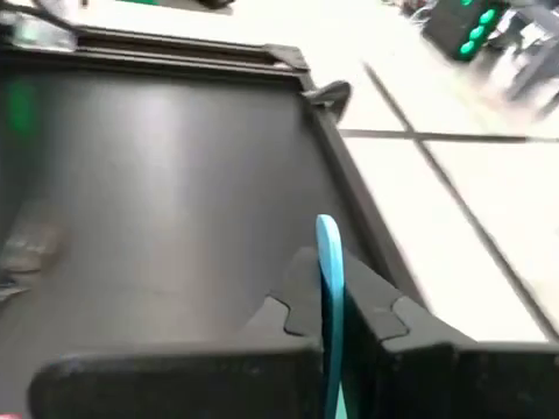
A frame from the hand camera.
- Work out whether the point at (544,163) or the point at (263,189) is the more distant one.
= point at (544,163)
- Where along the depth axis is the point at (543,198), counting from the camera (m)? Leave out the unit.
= 2.02
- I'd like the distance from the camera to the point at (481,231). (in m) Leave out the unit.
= 1.72
